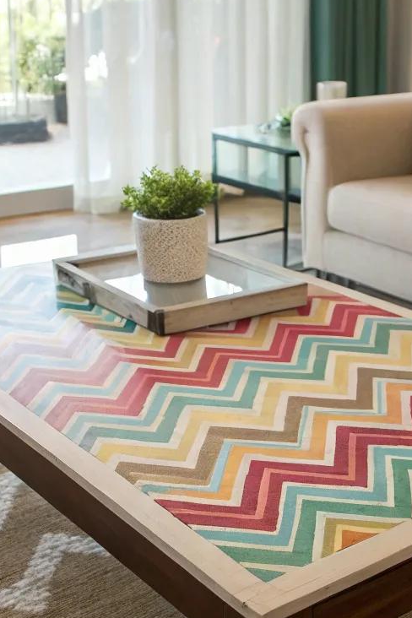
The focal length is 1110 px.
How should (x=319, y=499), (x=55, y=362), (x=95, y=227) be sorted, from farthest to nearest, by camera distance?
(x=95, y=227), (x=55, y=362), (x=319, y=499)

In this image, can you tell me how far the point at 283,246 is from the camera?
4.23 metres

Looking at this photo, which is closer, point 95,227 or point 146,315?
point 146,315

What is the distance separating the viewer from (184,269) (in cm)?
241

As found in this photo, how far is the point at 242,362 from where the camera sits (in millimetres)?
2040

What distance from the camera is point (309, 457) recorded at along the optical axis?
5.41 feet

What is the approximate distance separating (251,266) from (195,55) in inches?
107

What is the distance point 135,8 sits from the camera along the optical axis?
15.8 feet

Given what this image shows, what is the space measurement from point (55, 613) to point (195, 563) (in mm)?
762

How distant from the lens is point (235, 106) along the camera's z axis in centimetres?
521

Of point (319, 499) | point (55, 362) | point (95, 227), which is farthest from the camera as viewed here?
point (95, 227)

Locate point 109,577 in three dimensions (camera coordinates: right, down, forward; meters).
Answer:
(-0.19, 0.52, 2.16)

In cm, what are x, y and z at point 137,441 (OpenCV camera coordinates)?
(-11, 20, 172)

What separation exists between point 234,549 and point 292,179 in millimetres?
2810

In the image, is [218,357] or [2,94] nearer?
[218,357]

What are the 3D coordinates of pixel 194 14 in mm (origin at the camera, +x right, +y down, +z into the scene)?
(-50, -1322, 4987)

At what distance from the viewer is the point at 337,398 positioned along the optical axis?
1857mm

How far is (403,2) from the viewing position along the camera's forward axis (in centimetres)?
543

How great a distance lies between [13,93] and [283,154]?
5.35 feet

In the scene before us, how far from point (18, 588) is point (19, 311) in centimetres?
56

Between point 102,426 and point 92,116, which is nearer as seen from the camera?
point 102,426

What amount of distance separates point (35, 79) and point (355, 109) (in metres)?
1.91

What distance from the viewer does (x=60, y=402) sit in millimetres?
1870
